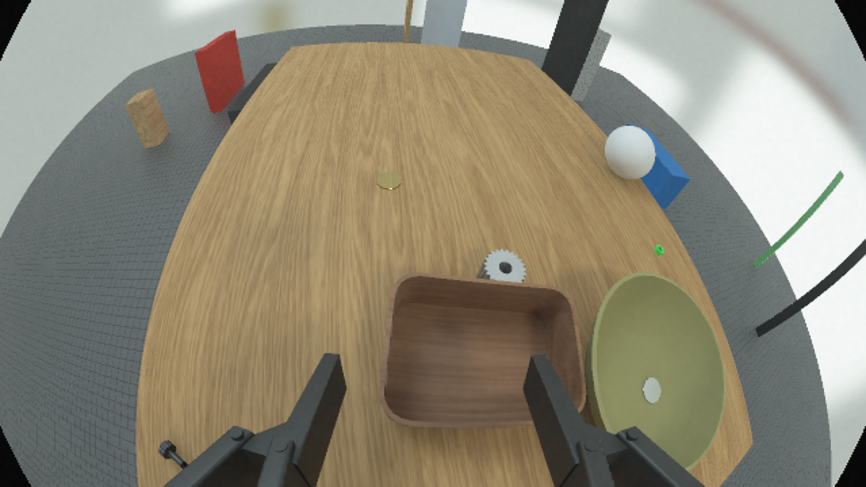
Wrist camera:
For a straight-on approach to the bowl near [661, 351], what lateral and vertical repositioning does the gripper need first (mm)? Roughly is fine. Write numbers in words.
=> Right one hundred seventy-six millimetres / down forty-nine millimetres.
Current distance from fingertips to the tray near [474, 351] (mm)? Roughly is fine. Write numbers in words.
=> Sixty-one millimetres.
vertical offset, wrist-cam image, gripper line to the ball near [629, 152]
Use mm. Roughly is fine. Write numbers in words.
=> Up ninety-seven millimetres.
vertical distance from gripper axis to the coin near [651, 390] (end-effector frame) (mm)? Roughly is fine. Write numbers in words.
=> Down sixty-four millimetres.
Does the hand's line of travel pass the gear near [505, 264] at a distance of 20 millimetres or less? (yes/no)
=> No.
Relative to where the hand is now, is the coin near [389, 180] left or right?
=> Left.
From the tips of the fingers, how far is it to the point at [637, 245] (mm)? Roughly is fine. Write numbers in words.
=> Two hundred forty-eight millimetres.
